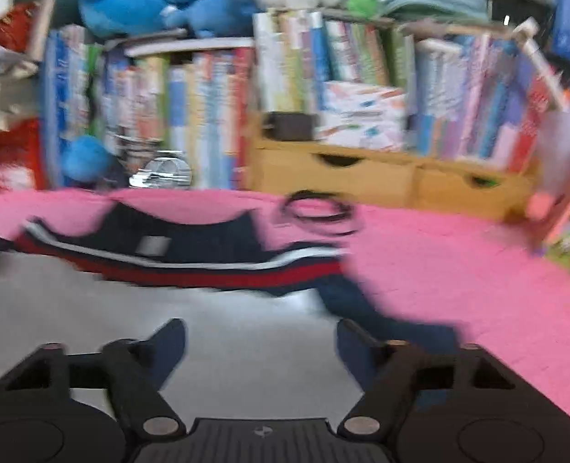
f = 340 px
Seen from the camera, the point at (65, 199) lies at a depth of 45.9 cm.
In camera coordinates, the point at (455, 78) has a depth of 43.2 cm.
The distance between the lens and the point at (512, 161) is 48.2 cm.
Along the camera's viewing axis, the point at (195, 245) is 31.0 cm out.
A string stretched from the point at (54, 356) to the point at (388, 270) would measure 31.7 cm.
In this photo, of the point at (137, 66) and the point at (388, 270), the more distant one is the point at (137, 66).
Measured in 3D, the distance from the point at (65, 199) to the point at (195, 245) is 30.6 cm.
